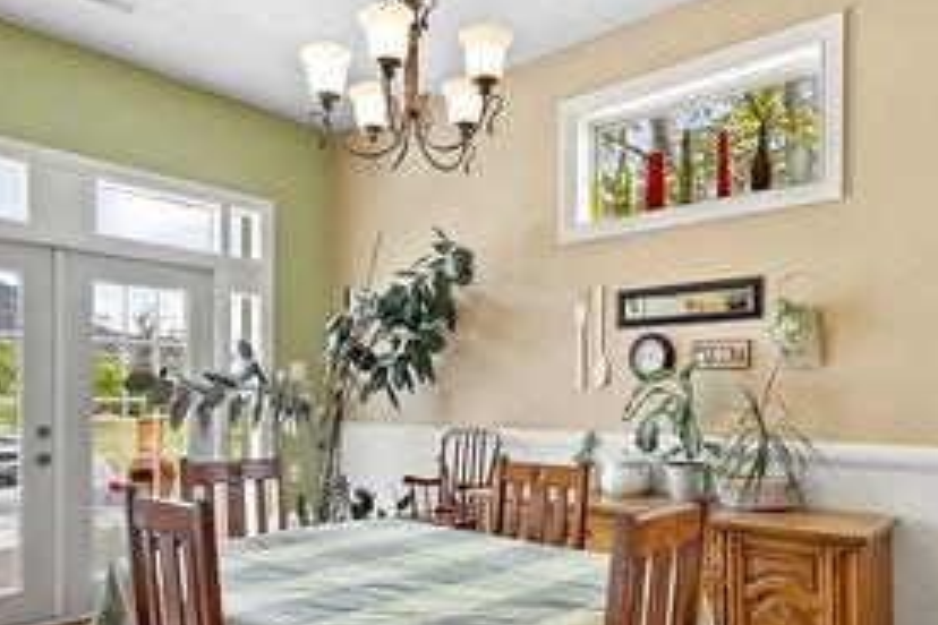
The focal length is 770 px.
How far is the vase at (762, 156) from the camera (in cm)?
337.7
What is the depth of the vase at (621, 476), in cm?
342.2
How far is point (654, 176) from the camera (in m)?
3.72
